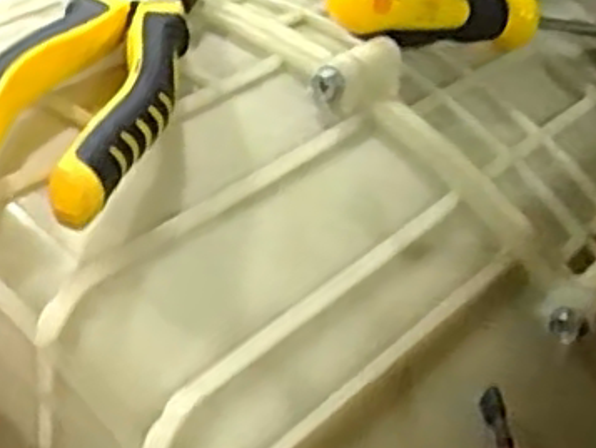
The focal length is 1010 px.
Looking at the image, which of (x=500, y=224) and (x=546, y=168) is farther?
(x=546, y=168)

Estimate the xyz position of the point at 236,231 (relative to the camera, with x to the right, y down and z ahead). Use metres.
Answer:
(-0.019, 0.002, 0.305)

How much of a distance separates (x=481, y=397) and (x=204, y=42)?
169mm

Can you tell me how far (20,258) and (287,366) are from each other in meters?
0.081

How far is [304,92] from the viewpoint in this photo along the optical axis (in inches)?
14.35

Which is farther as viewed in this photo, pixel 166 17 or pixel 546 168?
pixel 546 168

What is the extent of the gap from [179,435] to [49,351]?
1.65 inches

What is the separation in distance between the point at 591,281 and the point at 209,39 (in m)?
0.163

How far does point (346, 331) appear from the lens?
302mm

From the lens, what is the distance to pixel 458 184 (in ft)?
1.166

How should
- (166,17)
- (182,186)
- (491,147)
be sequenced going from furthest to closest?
(491,147)
(166,17)
(182,186)

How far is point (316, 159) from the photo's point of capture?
34.1cm

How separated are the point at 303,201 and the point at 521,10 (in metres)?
0.161

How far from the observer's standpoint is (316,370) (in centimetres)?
28.8

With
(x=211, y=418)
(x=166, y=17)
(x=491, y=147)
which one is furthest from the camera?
(x=491, y=147)

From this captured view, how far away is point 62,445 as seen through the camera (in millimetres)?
282

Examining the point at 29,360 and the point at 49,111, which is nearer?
the point at 29,360

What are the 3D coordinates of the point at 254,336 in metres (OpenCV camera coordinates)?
(-0.012, 0.031, 0.283)

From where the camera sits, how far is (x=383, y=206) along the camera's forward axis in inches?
13.25

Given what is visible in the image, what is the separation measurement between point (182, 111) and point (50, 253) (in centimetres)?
8.1

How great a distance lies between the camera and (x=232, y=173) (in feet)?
1.056

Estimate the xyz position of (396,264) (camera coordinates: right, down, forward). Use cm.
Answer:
(3.1, 1.3, 32.6)

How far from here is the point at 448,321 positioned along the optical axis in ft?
1.061
